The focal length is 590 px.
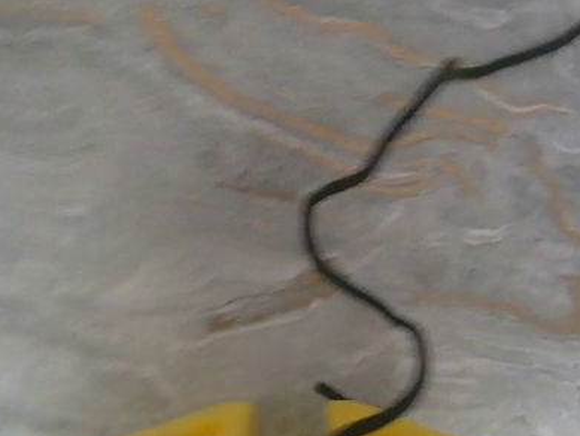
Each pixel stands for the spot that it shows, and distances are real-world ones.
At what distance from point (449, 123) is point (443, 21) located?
0.65 inches

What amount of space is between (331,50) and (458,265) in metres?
0.041

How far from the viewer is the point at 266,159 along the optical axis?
0.093 metres

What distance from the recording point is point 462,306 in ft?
0.324

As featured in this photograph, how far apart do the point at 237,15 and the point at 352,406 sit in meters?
0.062

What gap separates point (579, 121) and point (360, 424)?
63mm

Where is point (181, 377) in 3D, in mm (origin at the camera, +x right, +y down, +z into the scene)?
(-17, 25, 93)

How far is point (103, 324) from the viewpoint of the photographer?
0.298 ft

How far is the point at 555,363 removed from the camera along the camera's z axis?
0.101 m

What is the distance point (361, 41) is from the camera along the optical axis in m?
0.094

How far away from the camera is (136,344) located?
0.301 ft

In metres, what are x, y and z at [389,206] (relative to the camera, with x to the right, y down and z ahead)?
(0.016, -0.002, 0.096)

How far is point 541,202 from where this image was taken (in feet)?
0.326

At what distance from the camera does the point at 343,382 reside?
0.097m

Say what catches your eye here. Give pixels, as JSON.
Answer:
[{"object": "black cable", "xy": [310, 235]}]
